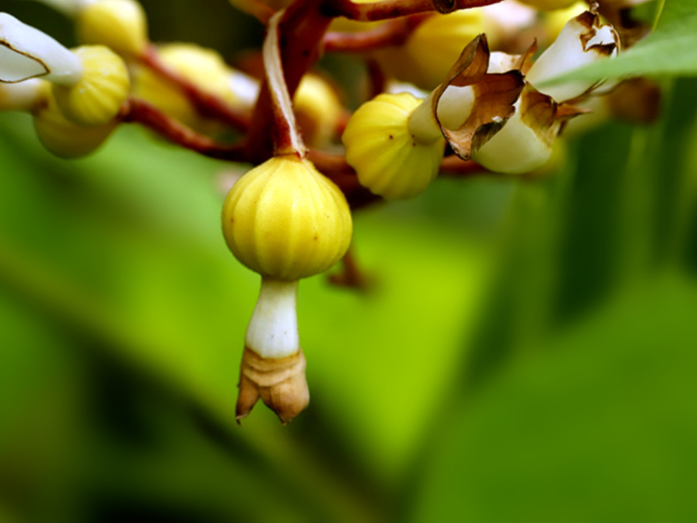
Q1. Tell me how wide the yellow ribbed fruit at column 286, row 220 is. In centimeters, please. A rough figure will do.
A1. 2 cm

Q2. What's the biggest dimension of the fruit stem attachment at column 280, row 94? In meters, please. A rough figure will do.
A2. 0.02 m

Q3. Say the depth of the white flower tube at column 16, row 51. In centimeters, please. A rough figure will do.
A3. 18 cm

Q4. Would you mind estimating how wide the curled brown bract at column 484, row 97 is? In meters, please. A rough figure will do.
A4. 0.01 m

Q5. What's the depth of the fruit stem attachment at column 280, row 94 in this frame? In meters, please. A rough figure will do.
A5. 0.19 m

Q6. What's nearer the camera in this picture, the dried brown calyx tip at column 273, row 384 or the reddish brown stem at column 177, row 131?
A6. the dried brown calyx tip

